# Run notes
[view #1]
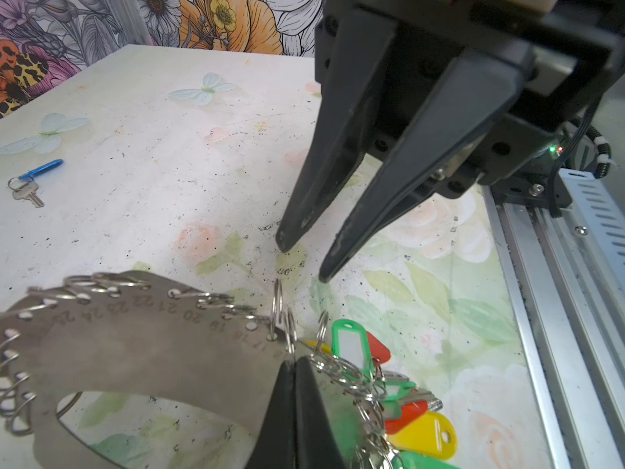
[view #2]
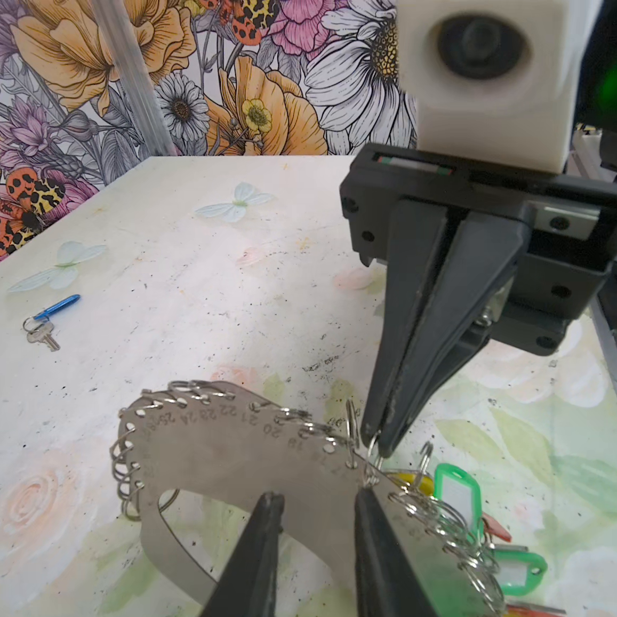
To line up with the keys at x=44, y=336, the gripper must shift left.
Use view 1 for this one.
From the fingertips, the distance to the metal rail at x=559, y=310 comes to 10 inches.
